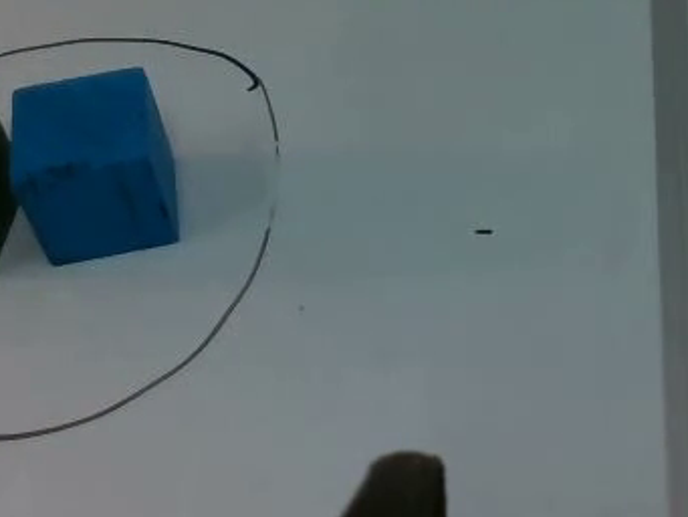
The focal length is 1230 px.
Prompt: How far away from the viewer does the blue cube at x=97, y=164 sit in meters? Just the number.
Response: 0.442

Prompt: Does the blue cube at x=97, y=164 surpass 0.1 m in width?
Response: No.

